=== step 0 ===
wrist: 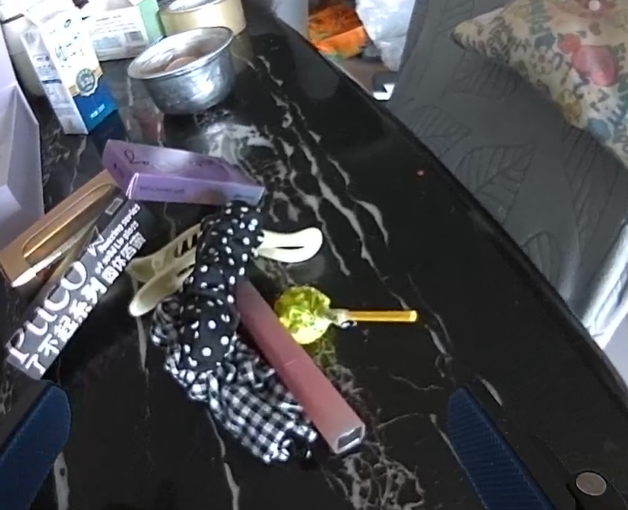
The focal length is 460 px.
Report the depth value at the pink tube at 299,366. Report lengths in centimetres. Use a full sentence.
The range from the camera to the pink tube at 299,366 is 18.3 cm.
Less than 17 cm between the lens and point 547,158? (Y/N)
N
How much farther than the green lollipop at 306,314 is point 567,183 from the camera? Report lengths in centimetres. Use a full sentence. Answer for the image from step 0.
Relative to the green lollipop at 306,314, point 567,183 is further back by 15.6 cm.
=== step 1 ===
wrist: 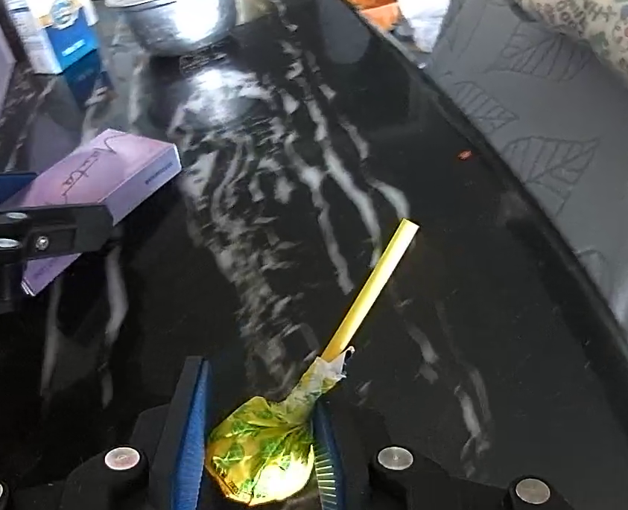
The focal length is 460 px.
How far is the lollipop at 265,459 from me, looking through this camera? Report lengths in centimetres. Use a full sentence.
The camera is separated from the lollipop at 265,459 by 9.6 cm.
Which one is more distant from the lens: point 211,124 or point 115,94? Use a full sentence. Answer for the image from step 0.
Comparing how far point 211,124 and point 115,94 are from the camera, the farther is point 115,94.
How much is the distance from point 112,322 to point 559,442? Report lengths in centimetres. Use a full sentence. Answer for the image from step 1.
Point 112,322 and point 559,442 sit about 16.5 cm from each other.
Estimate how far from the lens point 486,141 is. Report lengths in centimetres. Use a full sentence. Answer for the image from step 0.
Point 486,141 is at a depth of 44.2 cm.
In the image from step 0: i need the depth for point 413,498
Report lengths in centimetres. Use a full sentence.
The scene depth at point 413,498 is 16.7 cm.
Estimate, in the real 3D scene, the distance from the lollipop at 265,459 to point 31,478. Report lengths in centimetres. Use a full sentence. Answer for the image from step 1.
Taking depth into account, the lollipop at 265,459 and point 31,478 are 9.4 cm apart.
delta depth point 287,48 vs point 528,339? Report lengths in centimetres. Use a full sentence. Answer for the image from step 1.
Relative to the camera, point 287,48 is deeper than point 528,339 by 14.5 cm.
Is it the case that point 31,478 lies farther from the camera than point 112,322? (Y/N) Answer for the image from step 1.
N
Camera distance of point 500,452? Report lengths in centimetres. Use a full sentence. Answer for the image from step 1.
The depth of point 500,452 is 12.5 cm.
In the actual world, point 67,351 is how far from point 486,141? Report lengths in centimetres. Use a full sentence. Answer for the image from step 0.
Measured in 3D, the distance from point 67,351 to point 486,141 is 42.0 cm.
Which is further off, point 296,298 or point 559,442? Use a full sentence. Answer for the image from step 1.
Comparing point 296,298 with point 559,442, the object at greater depth is point 296,298.
